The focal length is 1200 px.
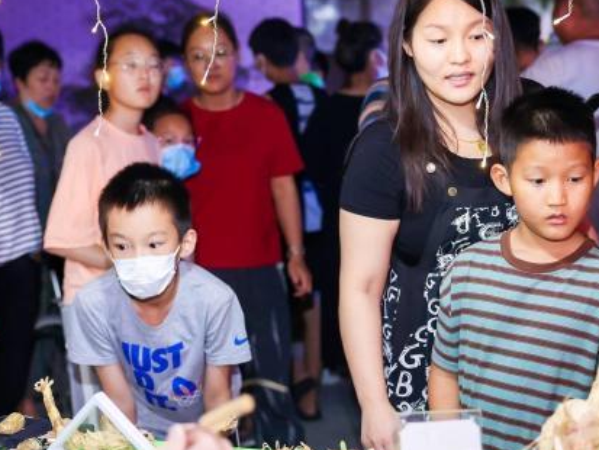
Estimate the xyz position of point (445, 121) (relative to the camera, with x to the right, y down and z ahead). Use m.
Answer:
(0.28, -0.20, 2.32)

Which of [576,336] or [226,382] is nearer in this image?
[576,336]

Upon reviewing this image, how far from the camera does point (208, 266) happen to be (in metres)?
4.07

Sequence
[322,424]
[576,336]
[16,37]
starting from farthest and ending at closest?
[16,37], [322,424], [576,336]

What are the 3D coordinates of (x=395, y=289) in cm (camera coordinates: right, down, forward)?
(19, 13, 235)

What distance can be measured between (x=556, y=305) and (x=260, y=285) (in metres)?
2.04

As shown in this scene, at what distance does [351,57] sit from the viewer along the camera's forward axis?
4.90 metres

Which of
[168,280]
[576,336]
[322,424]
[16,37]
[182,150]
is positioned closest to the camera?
[576,336]

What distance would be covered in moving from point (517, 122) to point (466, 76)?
125 millimetres

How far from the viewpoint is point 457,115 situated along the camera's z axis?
2316 mm

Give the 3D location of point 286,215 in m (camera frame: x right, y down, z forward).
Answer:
(-0.05, -0.03, 4.23)

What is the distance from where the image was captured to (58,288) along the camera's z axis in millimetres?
4183

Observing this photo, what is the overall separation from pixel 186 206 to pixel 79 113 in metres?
3.18

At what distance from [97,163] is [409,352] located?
4.64ft

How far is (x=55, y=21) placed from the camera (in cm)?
570

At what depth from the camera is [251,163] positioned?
4.06 meters

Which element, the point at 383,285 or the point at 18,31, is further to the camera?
the point at 18,31

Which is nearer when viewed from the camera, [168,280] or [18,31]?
[168,280]

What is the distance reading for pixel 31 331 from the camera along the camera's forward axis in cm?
392

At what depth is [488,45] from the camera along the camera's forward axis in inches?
87.1

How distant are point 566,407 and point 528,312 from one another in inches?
24.2

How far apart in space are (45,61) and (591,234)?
2700mm

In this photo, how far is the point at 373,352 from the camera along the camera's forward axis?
2.24 m
